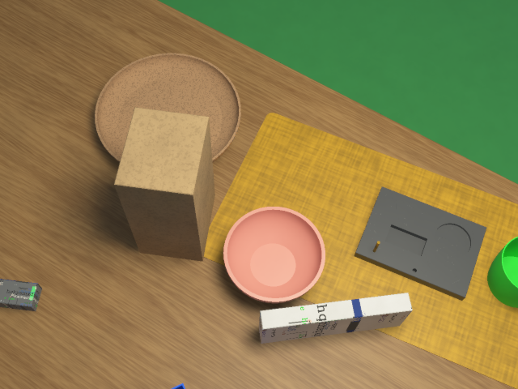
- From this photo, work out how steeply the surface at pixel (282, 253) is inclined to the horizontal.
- 0°
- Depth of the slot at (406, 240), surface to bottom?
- 0.3 inches
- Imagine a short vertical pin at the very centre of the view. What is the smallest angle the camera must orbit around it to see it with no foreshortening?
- 63°
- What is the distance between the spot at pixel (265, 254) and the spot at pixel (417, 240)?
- 8.4 inches
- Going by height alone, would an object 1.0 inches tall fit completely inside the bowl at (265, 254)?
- Yes
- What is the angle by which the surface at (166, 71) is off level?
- 26°
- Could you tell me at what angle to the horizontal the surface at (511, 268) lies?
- 0°
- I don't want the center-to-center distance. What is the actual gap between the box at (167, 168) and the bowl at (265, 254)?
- 1.2 inches
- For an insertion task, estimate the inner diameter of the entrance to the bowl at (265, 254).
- 4.9 inches
